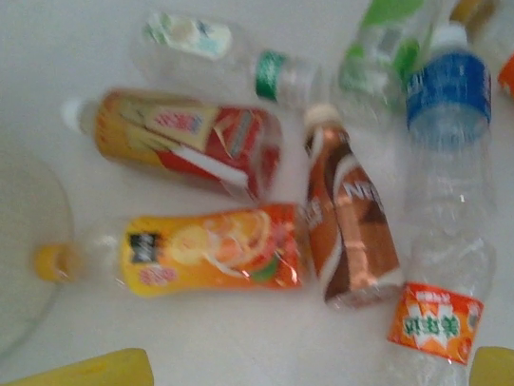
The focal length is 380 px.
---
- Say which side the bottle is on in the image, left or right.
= right
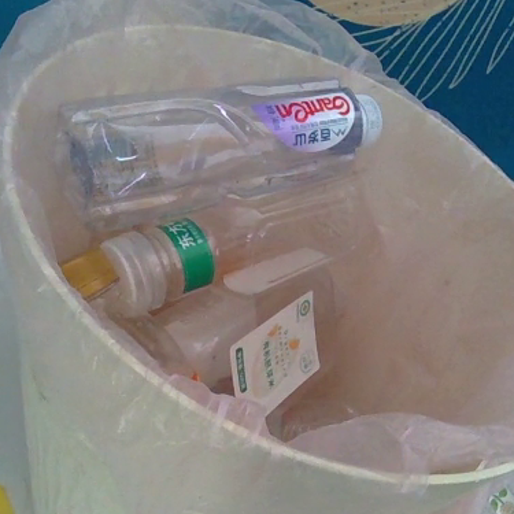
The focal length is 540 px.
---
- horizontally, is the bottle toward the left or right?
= left
